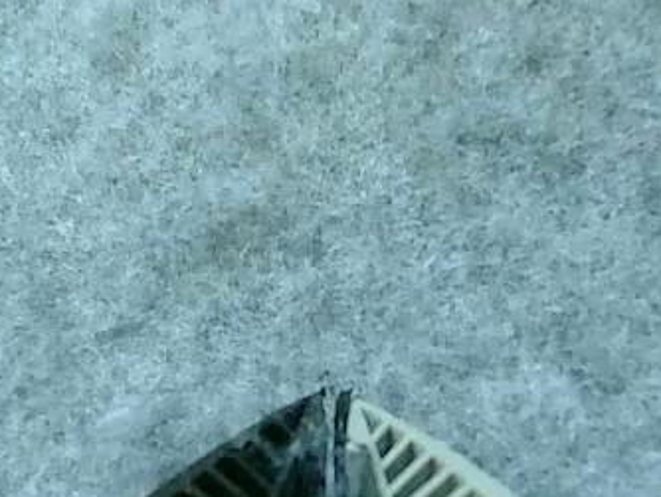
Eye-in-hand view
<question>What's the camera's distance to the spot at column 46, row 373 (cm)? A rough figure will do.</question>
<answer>17</answer>
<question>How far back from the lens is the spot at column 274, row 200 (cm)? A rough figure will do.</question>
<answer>16</answer>
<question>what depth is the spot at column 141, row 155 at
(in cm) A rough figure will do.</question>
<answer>17</answer>
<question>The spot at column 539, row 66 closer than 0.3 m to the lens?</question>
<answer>yep</answer>
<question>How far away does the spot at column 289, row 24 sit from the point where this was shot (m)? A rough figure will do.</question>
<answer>0.16</answer>
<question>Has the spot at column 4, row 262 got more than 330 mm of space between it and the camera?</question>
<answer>nope</answer>
